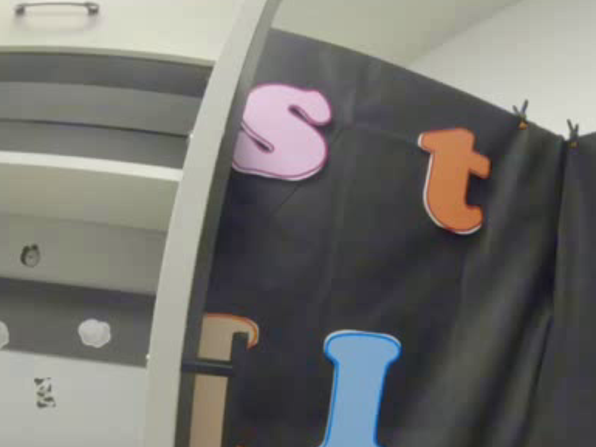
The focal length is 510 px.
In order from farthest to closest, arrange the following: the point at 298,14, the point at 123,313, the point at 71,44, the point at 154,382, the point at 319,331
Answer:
the point at 298,14
the point at 319,331
the point at 123,313
the point at 71,44
the point at 154,382

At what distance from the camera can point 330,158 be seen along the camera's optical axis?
958 millimetres

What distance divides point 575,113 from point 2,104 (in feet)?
4.626

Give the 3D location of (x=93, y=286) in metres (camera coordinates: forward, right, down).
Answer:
(0.694, -0.307, 0.091)

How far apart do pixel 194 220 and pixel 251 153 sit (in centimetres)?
67.2

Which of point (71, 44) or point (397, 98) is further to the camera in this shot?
point (397, 98)

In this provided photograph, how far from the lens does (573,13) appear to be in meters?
1.476

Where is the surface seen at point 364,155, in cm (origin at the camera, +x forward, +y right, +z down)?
(98.1, 12.8, -15.8)

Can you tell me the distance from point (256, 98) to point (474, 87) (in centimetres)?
122.1

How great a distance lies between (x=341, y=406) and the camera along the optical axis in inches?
33.45

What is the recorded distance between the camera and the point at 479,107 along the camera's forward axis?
1117 millimetres

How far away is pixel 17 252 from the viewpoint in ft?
2.210

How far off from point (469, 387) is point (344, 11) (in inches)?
75.79

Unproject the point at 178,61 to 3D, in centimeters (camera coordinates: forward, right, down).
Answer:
(53.8, -13.8, -21.9)

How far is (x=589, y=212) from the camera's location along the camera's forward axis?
1001 mm

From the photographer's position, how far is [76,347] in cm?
66.4

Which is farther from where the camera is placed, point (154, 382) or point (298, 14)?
point (298, 14)

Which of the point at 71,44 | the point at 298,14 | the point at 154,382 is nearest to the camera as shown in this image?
the point at 154,382

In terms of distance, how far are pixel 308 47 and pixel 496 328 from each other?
787 millimetres

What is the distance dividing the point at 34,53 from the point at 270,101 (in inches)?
19.72

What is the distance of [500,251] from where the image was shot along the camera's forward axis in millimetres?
1009

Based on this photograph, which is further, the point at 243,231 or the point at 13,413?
the point at 243,231

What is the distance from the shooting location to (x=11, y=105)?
65.0 cm
